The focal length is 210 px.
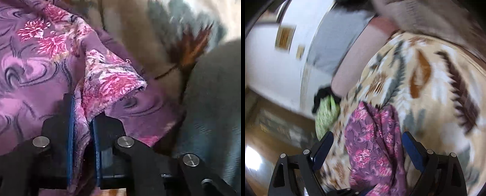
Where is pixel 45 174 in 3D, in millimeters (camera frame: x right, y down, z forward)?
(-25, 28, 69)

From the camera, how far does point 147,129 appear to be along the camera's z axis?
0.144 metres

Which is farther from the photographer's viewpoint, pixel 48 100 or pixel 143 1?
pixel 143 1

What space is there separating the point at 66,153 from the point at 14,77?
0.077 m

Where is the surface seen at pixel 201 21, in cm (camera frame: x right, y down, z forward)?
(10.2, -8.6, 23.4)

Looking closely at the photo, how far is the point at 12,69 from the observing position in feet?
0.422

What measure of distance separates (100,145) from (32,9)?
12.7cm

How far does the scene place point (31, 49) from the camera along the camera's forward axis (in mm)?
138

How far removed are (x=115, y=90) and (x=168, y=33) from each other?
0.126 metres

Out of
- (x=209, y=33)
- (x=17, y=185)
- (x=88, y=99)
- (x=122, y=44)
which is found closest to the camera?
(x=17, y=185)

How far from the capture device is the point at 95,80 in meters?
0.120

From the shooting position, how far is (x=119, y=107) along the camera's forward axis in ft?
0.475

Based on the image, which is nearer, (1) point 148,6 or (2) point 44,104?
(2) point 44,104

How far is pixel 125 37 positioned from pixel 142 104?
0.248ft

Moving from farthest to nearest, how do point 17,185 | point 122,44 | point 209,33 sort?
1. point 209,33
2. point 122,44
3. point 17,185

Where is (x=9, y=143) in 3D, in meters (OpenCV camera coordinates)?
(-0.063, 0.029, 0.111)

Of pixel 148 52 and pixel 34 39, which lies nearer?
pixel 34 39

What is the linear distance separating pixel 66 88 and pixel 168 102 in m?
0.075

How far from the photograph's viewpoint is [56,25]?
15.0cm

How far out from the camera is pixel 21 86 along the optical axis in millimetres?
127

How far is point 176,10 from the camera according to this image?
227 millimetres

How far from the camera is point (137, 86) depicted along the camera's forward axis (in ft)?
0.404
